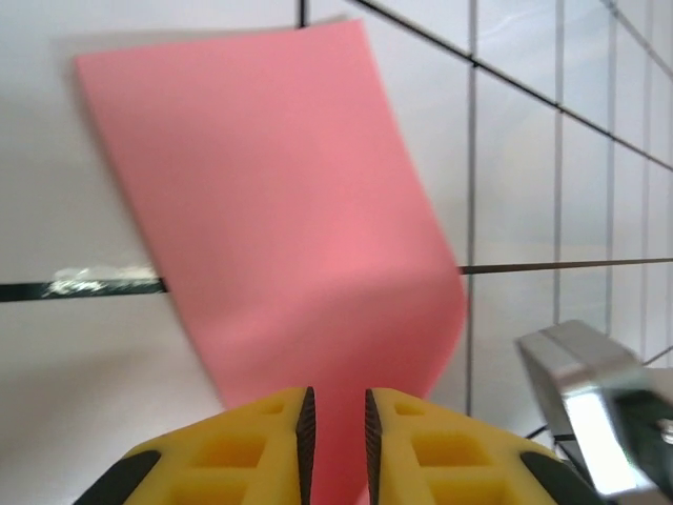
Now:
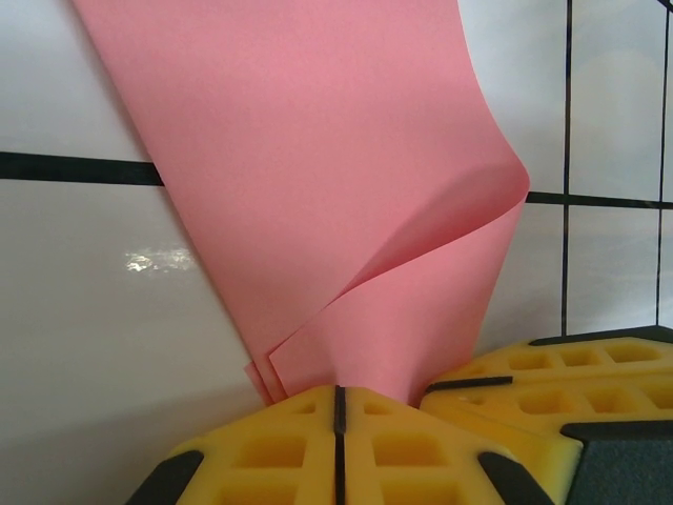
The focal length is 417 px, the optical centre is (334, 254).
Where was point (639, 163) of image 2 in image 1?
[536, 234]
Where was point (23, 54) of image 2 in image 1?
[71, 217]
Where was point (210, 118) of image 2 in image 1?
[191, 243]
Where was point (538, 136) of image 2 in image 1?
[446, 224]
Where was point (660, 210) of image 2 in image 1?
[558, 270]
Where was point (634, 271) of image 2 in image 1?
[533, 321]
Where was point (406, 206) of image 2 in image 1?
[335, 290]
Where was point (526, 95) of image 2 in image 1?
[435, 194]
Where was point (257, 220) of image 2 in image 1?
[222, 311]
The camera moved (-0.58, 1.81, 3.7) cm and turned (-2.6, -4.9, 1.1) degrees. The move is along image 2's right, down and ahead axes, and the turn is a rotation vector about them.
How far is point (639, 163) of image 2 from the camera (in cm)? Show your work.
Same point in image 1: (536, 234)
Lens distortion: small
Corrected for the turn = (536, 234) rotated by (2.6, 4.9, -1.1) degrees = (582, 209)
Disparity in x = 582 - 639 = -57 px
Pixels from centre = 582 - 334 = 248 px
Depth = (focal length · move right - pixels from centre · move ahead) / disparity = (417 · (-0.58) - 248 · 3.7) / (-57) = (-241.86 - 917.6) / (-57) = -1159.46 / (-57) = 20.3 cm
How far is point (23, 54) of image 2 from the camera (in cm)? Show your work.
Same point in image 1: (71, 217)
Lens distortion: small
Corrected for the turn = (71, 217) rotated by (2.6, 4.9, -1.1) degrees = (117, 205)
Disparity in y = 205 - 54 = 151 px
Pixels from centre = 205 - 254 = -49 px
Depth = (focal length · move down - pixels from centre · move ahead) / disparity = (417 · 1.81 - (-49) · 3.7) / 151 = (754.77 - (-181.3)) / 151 = 936.07 / 151 = 6.2 cm
